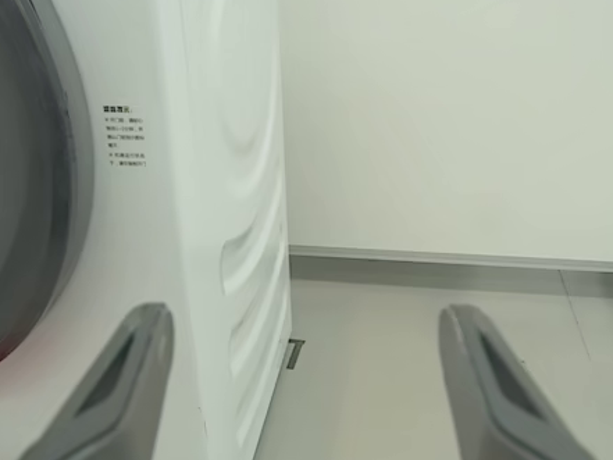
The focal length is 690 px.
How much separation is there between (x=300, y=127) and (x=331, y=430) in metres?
0.511

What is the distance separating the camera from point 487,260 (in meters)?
1.196

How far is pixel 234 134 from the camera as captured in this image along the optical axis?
26.12 inches

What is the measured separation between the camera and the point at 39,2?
448mm

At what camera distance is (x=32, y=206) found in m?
0.470

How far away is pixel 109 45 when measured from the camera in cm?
46.6

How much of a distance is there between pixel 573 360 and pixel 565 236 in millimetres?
234

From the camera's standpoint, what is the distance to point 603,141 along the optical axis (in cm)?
108.5

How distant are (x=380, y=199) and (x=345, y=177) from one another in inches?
2.77

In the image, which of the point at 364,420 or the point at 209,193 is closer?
the point at 209,193

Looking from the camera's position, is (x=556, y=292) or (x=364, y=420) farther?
(x=556, y=292)

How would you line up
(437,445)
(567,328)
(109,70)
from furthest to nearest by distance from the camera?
(567,328), (437,445), (109,70)

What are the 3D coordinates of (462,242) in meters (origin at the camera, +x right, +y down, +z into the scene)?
(0.263, 0.022, 1.188)

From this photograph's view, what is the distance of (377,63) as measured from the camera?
1.083 m

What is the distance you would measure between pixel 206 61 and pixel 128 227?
152 mm

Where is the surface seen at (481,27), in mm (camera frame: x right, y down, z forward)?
(256, -301, 1040)

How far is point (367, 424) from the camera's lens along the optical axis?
87.1 centimetres

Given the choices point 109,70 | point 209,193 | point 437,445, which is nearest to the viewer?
point 109,70

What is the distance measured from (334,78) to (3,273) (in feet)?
2.361

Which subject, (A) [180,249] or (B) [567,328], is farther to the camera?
(B) [567,328]

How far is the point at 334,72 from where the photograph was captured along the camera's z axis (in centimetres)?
109.8

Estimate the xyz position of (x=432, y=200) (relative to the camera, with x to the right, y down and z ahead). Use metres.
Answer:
(0.208, -0.049, 1.164)

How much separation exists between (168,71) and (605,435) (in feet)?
2.314
